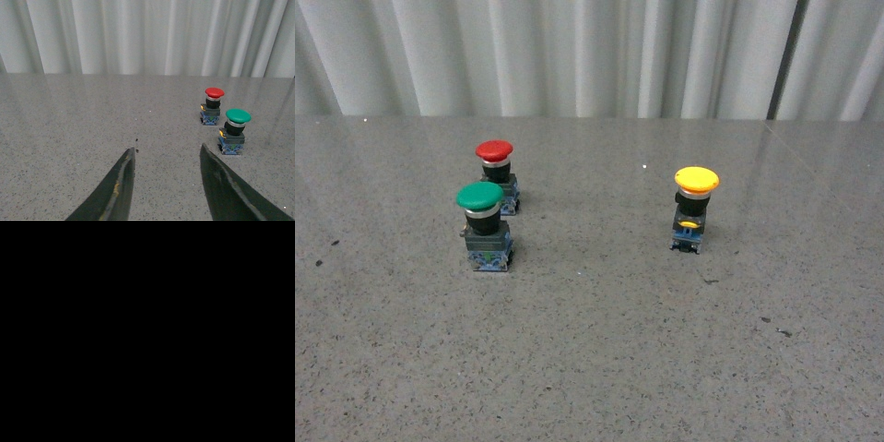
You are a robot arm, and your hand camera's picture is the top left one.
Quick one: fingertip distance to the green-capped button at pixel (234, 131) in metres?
roughly 0.235m
